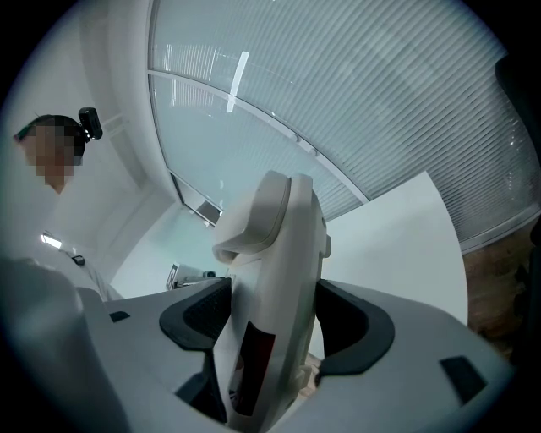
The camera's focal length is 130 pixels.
Which of the point at (226, 100) and the point at (215, 124) is at the greater distance from the camera?
(a) the point at (226, 100) (b) the point at (215, 124)

b

In this picture, how far from the camera is the point at (180, 257)?
(a) 4.926 meters (b) 1.653 meters (c) 8.505 meters (d) 2.853 meters

b

Can you see whether the point at (193, 222) or the point at (379, 184) is farther from the camera?
(a) the point at (193, 222) (b) the point at (379, 184)

a

